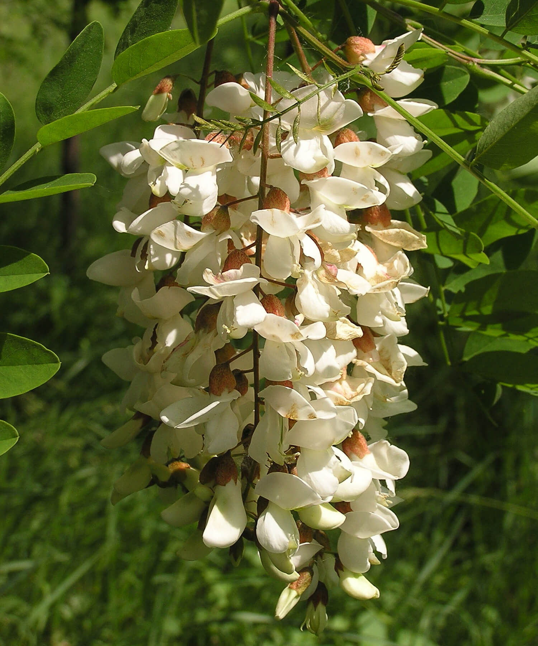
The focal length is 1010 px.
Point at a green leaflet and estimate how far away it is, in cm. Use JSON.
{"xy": [71, 75], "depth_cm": 27.4}
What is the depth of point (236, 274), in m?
0.244
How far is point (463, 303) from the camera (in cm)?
31.8
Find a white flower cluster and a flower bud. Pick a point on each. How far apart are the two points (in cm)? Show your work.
White flower cluster: pixel (273, 312), depth ≈ 24.6 cm
Flower bud: pixel (317, 610), depth ≈ 27.6 cm
Offset in the image plane ≈ 8.2 cm
Depth offset = 27.6 − 24.6 = 3.0 cm
Straight-line distance = √(offset in the image plane² + depth offset²) = √(8.2² + 3.0²) = 8.7 cm
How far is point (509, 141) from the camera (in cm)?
26.2
